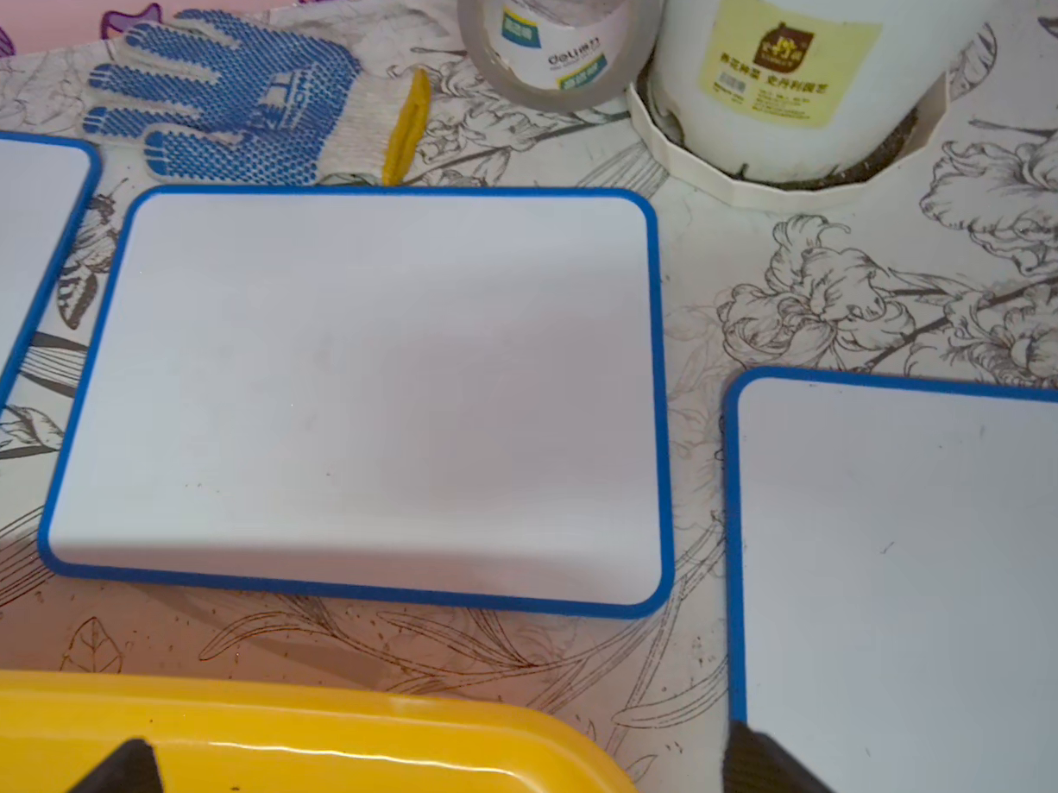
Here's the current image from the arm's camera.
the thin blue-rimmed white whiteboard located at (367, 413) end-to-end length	30.3cm
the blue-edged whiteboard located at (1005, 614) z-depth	24.1cm
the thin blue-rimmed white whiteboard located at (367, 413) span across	21.1cm
